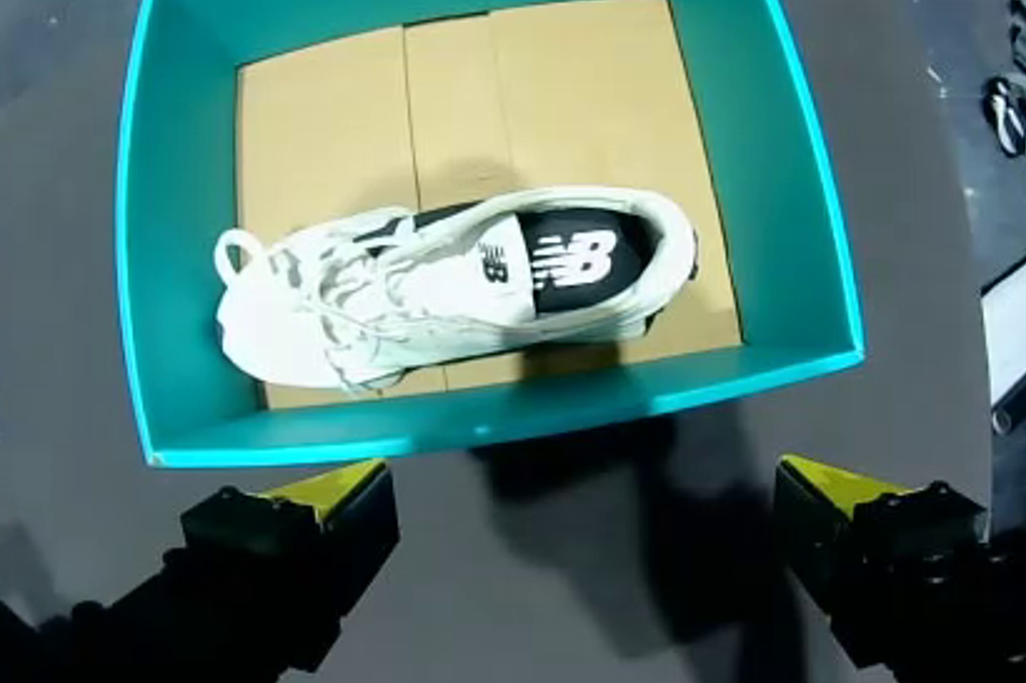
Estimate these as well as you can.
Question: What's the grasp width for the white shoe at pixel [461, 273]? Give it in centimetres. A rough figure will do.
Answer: 8 centimetres

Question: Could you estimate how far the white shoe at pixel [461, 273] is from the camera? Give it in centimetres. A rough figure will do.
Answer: 26 centimetres

